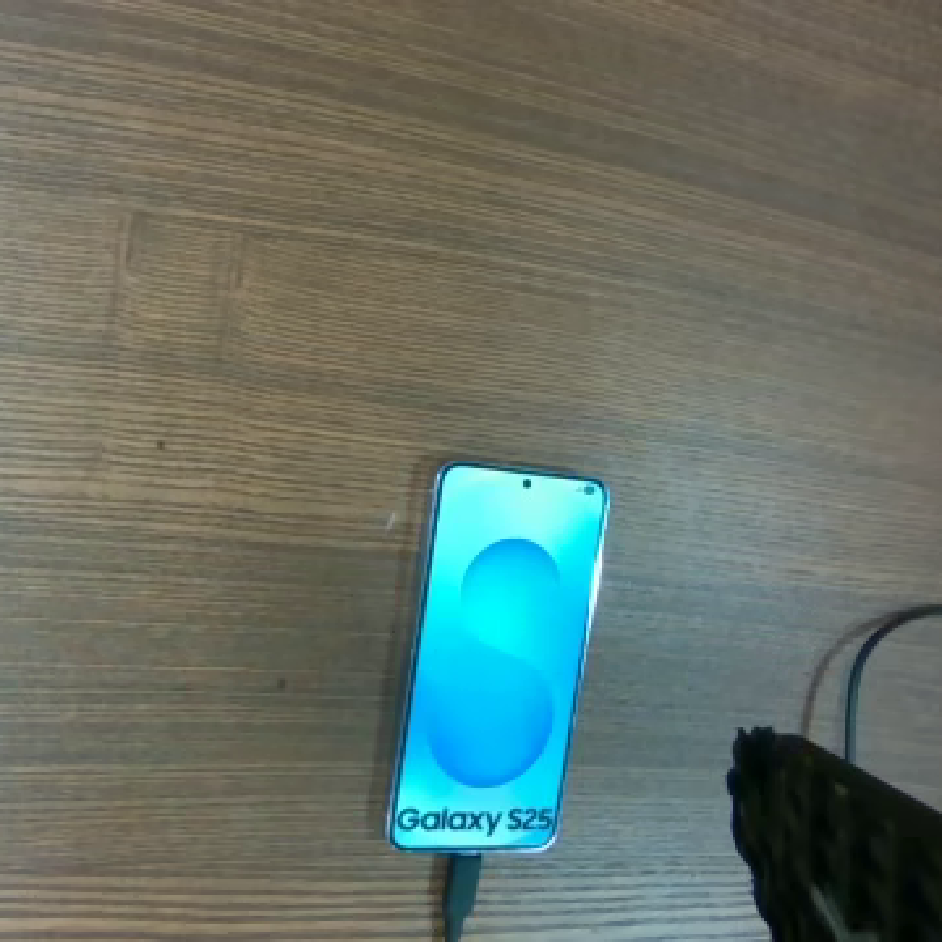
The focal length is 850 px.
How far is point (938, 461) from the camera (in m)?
0.380
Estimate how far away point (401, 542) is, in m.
0.309
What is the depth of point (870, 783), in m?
0.078
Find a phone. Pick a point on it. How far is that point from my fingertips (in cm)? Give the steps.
Where the fingertips would meet: pixel (346, 774), depth ≈ 9.5 cm
Phone: pixel (519, 522), depth ≈ 31.2 cm
Forward = object depth - fingertip depth = 31.2 - 9.5 = 21.7 cm
Right of the fingertips ≈ 6.1 cm
Down from the fingertips ≈ -1.6 cm
Straight-line distance = √(forward² + right² + down²) = √(21.7² + 6.1² + (-1.6)²) = 22.6 cm
